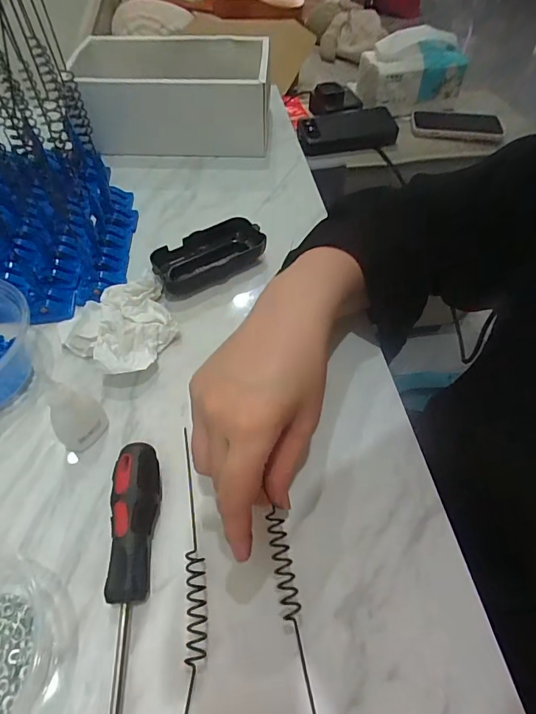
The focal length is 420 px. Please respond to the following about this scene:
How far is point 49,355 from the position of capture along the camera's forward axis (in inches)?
14.60

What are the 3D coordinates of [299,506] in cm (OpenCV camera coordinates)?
(2.2, 10.3, 29.2)

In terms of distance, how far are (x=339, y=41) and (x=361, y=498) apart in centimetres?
120.5

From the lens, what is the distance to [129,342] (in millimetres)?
351

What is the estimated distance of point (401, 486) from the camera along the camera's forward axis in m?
0.301

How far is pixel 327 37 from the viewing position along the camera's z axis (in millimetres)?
1059

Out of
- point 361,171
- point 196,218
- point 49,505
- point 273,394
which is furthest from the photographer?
point 361,171

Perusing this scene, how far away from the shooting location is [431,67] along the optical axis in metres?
0.653

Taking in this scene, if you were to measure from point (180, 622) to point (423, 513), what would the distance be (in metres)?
0.169

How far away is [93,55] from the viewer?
1.804ft

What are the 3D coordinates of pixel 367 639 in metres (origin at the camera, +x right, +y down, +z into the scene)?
(0.058, 0.165, 0.248)

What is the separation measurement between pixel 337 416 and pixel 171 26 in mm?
1245

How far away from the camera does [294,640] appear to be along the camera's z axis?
24.7 cm

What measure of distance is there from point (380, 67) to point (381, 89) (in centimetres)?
3.0

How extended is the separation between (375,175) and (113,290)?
47.6 cm

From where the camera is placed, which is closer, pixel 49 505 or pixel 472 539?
pixel 49 505

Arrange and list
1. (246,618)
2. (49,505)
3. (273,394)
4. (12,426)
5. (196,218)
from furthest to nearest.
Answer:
(196,218), (12,426), (49,505), (246,618), (273,394)

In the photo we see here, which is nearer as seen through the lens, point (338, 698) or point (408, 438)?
point (338, 698)

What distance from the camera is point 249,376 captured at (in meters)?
0.236

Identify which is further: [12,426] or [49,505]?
[12,426]

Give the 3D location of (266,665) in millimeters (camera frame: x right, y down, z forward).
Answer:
(-1, 175, 241)

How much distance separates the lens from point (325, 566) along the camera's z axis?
271 millimetres

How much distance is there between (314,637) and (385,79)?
2.436 feet
